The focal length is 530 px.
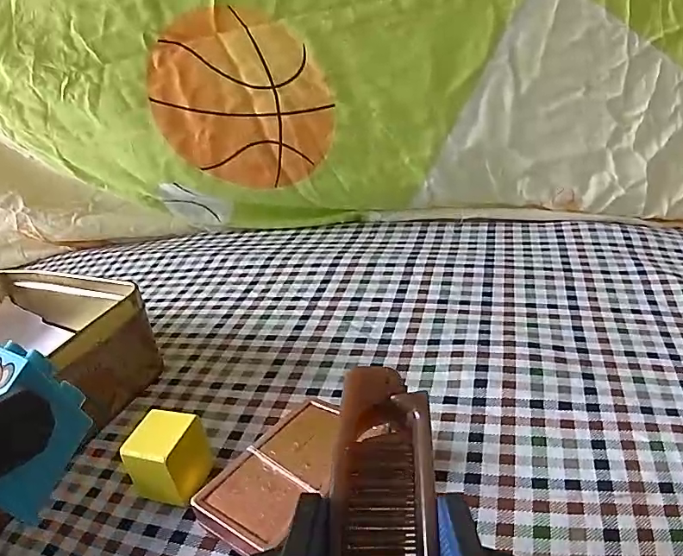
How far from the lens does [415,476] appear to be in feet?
0.37

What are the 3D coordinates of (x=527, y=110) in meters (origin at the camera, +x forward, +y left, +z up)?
(0.382, -0.140, 0.135)

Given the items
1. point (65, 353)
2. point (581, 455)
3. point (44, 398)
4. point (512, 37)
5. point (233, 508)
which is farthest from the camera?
point (512, 37)

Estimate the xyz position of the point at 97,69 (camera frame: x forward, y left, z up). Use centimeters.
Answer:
(40.6, 21.2, 19.0)

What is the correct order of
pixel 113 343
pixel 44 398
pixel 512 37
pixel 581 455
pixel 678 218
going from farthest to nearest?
pixel 678 218 > pixel 512 37 > pixel 113 343 > pixel 581 455 > pixel 44 398

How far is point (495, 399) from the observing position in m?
0.24

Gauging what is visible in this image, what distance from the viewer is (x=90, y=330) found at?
0.24 m

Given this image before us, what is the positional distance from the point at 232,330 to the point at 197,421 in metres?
0.12

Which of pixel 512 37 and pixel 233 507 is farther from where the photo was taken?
pixel 512 37

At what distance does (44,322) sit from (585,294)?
0.39m

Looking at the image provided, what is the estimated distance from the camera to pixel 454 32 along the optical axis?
365 millimetres

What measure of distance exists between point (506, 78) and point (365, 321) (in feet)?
0.72

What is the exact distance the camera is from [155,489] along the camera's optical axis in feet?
0.65

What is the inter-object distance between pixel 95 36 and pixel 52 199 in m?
0.18

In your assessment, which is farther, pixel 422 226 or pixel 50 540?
pixel 422 226

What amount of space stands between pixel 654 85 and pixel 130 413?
0.43 metres

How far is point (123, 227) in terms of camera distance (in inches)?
19.91

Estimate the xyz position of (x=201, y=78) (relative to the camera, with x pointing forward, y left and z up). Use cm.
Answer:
(40.2, 11.4, 16.6)

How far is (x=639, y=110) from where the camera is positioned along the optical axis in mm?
363

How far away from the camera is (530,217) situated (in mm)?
427

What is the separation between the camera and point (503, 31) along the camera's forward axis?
0.36 meters

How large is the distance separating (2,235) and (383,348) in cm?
47.4
